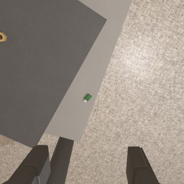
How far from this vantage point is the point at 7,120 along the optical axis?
0.453 metres

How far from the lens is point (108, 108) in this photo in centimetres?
116.4

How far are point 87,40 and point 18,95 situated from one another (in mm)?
238

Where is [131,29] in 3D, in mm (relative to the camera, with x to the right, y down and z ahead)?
(256, -408, 981)

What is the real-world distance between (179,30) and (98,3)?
86.1 cm

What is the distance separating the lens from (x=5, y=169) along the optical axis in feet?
4.488

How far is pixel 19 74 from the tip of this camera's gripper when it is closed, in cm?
35.6

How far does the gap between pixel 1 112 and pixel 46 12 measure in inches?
11.70

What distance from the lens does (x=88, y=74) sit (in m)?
0.406

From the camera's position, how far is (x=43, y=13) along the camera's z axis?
362 millimetres

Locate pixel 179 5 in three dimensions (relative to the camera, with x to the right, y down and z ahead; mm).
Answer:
(551, -544, 927)

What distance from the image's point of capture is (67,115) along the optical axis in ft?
1.462

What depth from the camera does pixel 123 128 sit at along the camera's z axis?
1.214 metres

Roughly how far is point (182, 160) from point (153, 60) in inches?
37.00

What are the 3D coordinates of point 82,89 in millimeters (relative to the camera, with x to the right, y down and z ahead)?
(-26, -7, 420)

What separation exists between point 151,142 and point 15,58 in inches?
47.71

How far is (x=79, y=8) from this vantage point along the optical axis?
35.6cm

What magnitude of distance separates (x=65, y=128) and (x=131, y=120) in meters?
0.837

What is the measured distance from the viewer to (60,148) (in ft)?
2.487
